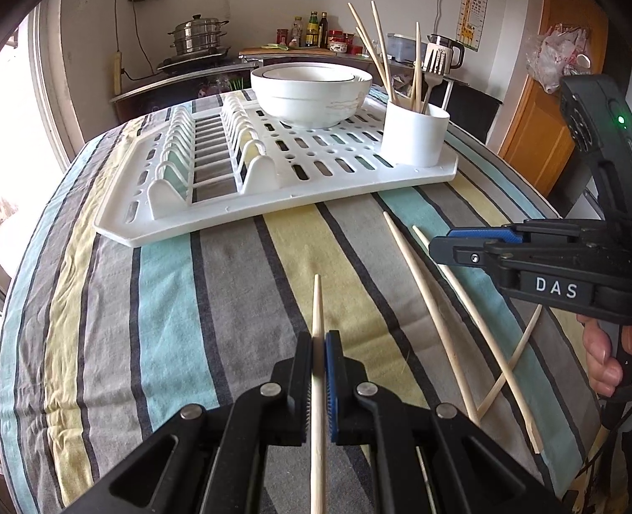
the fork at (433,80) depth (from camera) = 231 millimetres.
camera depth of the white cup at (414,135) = 220 millimetres.
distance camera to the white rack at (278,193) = 201 millimetres.
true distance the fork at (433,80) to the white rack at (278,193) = 237 millimetres.
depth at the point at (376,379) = 123 millimetres.
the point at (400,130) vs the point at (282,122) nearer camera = The point at (400,130).
